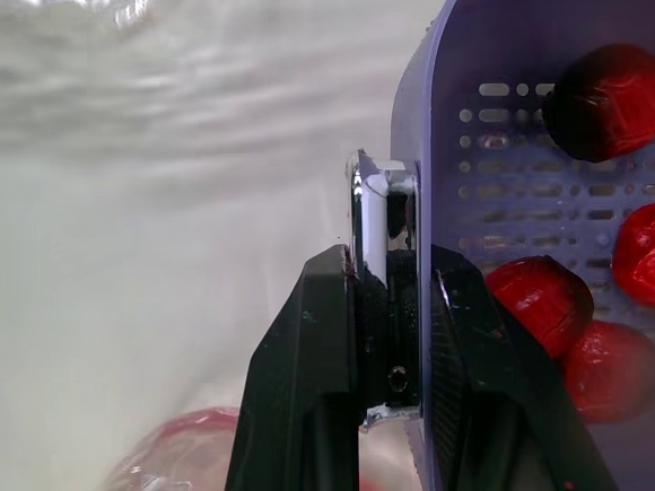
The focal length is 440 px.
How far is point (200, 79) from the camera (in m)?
0.14
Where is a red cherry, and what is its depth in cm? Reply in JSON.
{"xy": [549, 299], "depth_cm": 12.0}
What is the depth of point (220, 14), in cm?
13.2
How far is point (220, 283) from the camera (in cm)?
14.3
